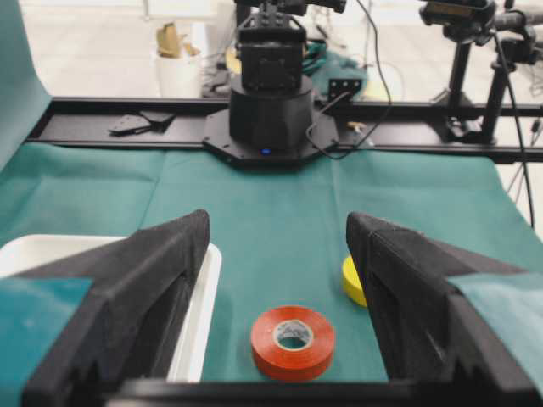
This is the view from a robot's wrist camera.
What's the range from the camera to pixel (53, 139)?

~0.867 metres

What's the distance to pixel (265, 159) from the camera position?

~0.771 metres

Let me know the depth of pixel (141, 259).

~0.115 metres

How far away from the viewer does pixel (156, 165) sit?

~0.787 metres

